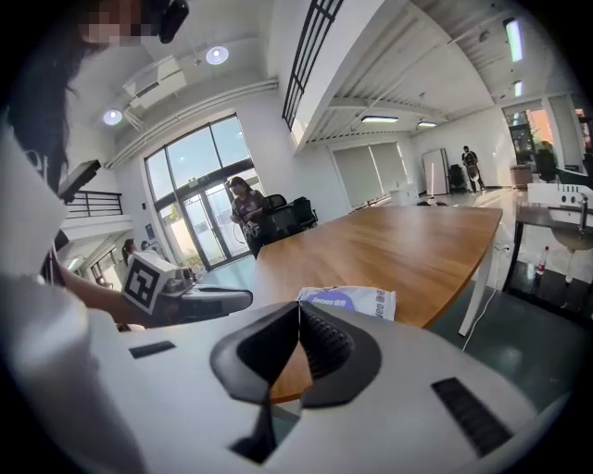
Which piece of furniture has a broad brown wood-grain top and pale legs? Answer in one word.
Table
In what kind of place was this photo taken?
It was taken in a bright, white-walled indoor workspace with a high ceiling and tall glass doors.
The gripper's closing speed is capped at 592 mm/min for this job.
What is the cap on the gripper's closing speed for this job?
592 mm/min
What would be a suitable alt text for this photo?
Fisheye view past a dark gripper in a bright, open room with people in the background.
Any idea how far the spot near (350, 301) is from point (292, 125)?
approximately 426 cm
